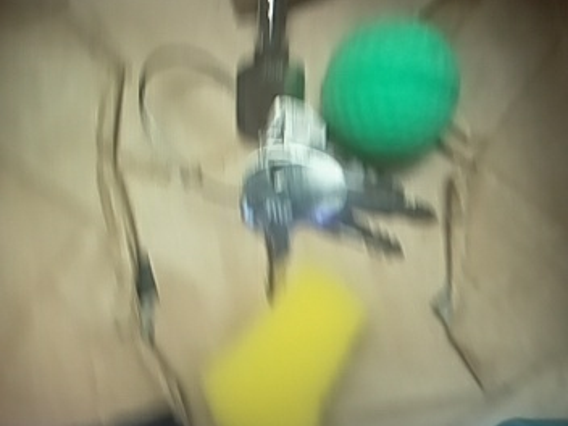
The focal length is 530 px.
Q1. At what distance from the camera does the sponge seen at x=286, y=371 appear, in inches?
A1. 6.4 in

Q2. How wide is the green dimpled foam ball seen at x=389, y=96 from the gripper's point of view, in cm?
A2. 3.9 cm

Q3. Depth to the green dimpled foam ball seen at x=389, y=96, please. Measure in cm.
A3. 14.6 cm

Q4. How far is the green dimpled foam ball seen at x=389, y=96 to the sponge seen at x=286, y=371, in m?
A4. 0.085 m

